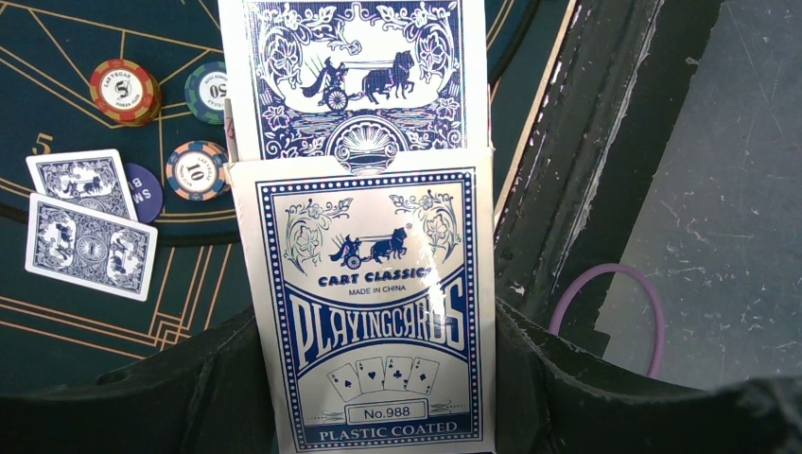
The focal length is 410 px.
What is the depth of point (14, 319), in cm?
30.5
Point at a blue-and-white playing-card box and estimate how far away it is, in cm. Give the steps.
Location: (357, 75)
Edge pixels: (229, 87), (485, 87)
Size in the image = 485 − 229 = 256 px
Physical size ≈ 6.2 cm
Depth = focal length × physical size / size in the image = 410 × 6.2 / 256 = 9.9 cm
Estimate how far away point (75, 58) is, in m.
0.282
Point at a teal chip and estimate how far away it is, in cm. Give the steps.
Location: (204, 87)
Edge pixels: (205, 63), (205, 122)
Size in the image = 122 − 63 = 59 px
Physical size ≈ 4.0 cm
Depth = focal length × physical size / size in the image = 410 × 4.0 / 59 = 27.8 cm
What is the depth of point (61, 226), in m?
0.295
